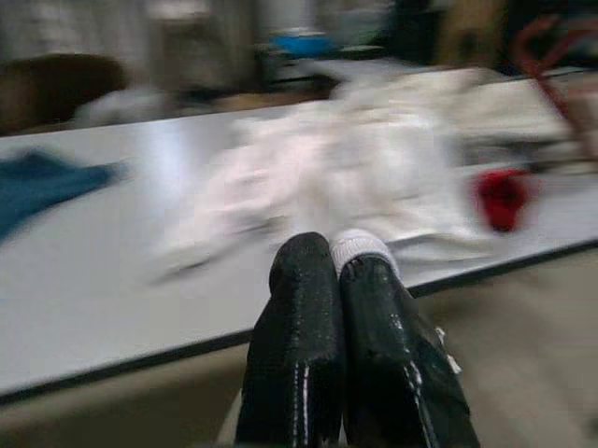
**Question:** What's the camera depth reading for the spot at pixel <519, 427>?
[1] 146 centimetres
[2] 92 centimetres
[3] 36 centimetres
[4] 58 centimetres
**Answer:** [2]

**Question:** What is the distance between the camera and the spot at pixel <298, 219>?
[1] 38 centimetres
[2] 53 centimetres
[3] 74 centimetres
**Answer:** [1]

**Question:** What's the depth of the spot at pixel <433, 271> in this frame?
[1] 35 centimetres
[2] 17 centimetres
[3] 8 centimetres
**Answer:** [1]

**Question:** which of the spot at pixel <169, 340> and the spot at pixel <520, 205> does the camera see from farther away
[1] the spot at pixel <169, 340>
[2] the spot at pixel <520, 205>
**Answer:** [2]

**Question:** what is distance of the spot at pixel <232, 219> to the camera
[1] 66 centimetres
[2] 39 centimetres
**Answer:** [2]

**Question:** Find the depth of the spot at pixel <438, 133>.
[1] 42 centimetres
[2] 89 centimetres
**Answer:** [1]

**Question:** What is the true 3D distance from the spot at pixel <520, 205> to the spot at pixel <169, 340>?
[1] 18 centimetres
[2] 36 centimetres
[3] 70 centimetres
[4] 136 centimetres
**Answer:** [2]

